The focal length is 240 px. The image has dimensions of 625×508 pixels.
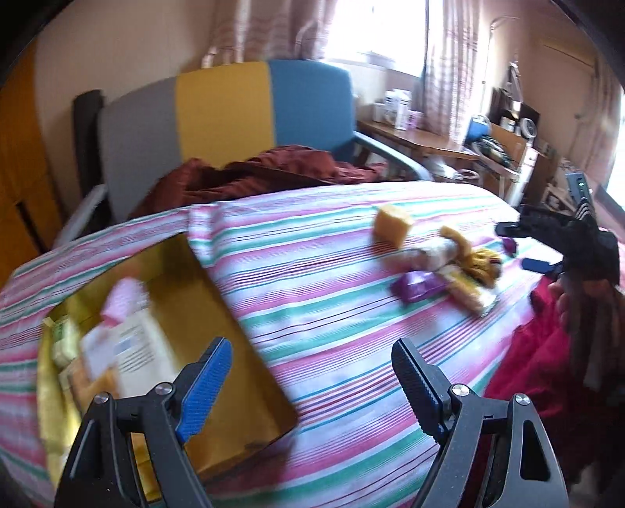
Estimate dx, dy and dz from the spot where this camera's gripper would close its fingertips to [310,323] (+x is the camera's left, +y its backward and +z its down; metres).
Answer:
(0.001, -0.135, 0.021)

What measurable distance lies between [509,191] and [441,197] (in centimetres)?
181.9

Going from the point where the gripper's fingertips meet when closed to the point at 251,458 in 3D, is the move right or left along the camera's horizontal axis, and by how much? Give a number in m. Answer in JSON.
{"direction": "left", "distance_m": 0.041}

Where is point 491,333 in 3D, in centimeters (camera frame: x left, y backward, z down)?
(-24.8, -25.4, 8.2)

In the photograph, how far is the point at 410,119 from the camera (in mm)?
1121

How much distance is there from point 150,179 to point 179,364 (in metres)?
0.896

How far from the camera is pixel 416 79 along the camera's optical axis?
108.4 cm

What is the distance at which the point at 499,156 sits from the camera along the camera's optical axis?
1192 mm

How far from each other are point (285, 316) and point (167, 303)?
0.521 feet

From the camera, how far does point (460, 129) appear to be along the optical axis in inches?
47.92

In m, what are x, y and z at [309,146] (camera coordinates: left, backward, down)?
(0.005, -0.924, -0.543)

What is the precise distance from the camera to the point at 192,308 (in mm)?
269

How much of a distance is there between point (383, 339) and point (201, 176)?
582 mm

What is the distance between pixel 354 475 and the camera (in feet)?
0.488

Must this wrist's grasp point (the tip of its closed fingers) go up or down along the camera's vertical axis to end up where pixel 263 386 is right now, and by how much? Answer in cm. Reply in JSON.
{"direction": "down", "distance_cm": 7.4}

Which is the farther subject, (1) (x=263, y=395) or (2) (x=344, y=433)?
(1) (x=263, y=395)

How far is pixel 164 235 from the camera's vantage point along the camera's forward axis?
37.7 cm

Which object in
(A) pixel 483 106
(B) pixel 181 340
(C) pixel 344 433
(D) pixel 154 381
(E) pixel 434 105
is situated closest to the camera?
(D) pixel 154 381

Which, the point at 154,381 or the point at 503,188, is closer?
the point at 154,381

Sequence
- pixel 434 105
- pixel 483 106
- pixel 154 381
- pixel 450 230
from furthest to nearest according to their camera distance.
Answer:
pixel 483 106, pixel 434 105, pixel 450 230, pixel 154 381

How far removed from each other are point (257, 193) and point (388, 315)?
0.426m

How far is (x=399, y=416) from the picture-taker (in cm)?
18.9

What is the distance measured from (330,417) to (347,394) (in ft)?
0.092

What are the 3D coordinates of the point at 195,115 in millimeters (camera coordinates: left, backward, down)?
(448, -702, -615)

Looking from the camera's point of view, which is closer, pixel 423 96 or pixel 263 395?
pixel 263 395

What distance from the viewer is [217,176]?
554 mm

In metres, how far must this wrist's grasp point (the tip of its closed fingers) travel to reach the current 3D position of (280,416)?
0.115
